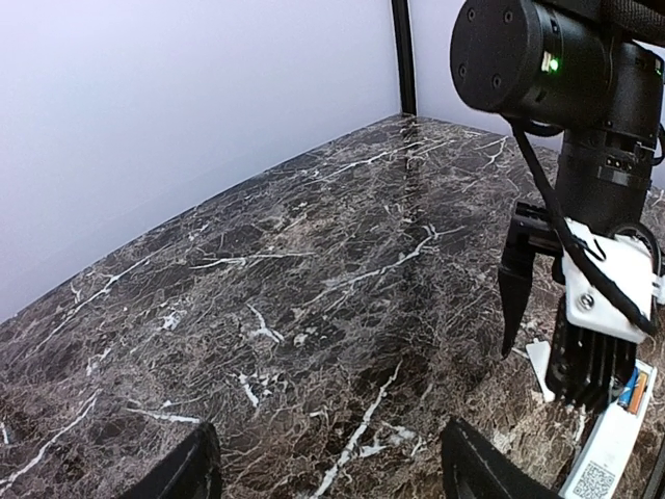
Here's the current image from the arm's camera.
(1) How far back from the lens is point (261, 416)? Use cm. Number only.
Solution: 27.4
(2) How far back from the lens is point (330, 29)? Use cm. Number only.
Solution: 67.4
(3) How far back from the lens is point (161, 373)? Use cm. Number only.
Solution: 32.1
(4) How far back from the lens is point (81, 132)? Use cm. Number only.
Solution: 45.3
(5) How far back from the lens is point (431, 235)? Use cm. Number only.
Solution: 43.2
